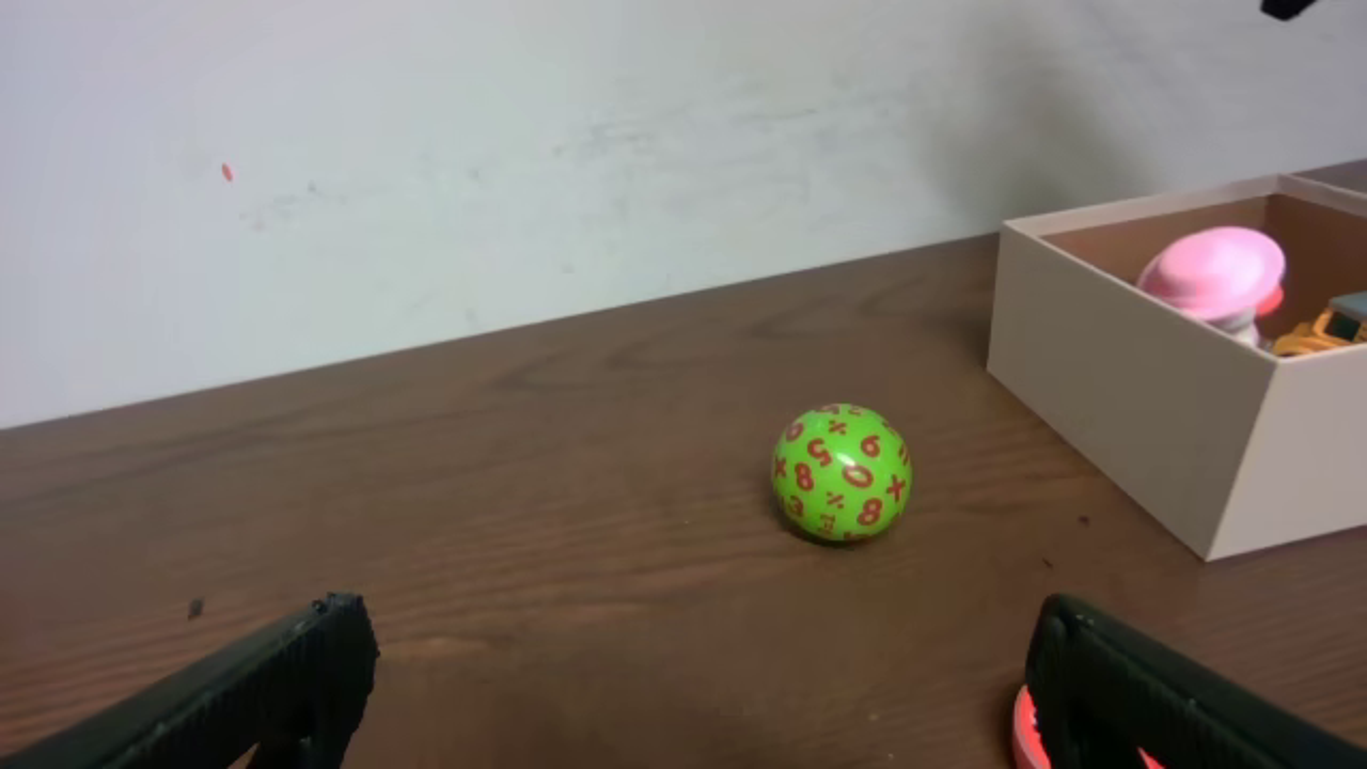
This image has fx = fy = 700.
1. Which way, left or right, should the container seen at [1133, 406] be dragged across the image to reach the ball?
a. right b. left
b.
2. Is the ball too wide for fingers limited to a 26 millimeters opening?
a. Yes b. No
a.
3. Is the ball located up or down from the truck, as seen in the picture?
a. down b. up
a.
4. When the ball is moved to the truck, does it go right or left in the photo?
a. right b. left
a.
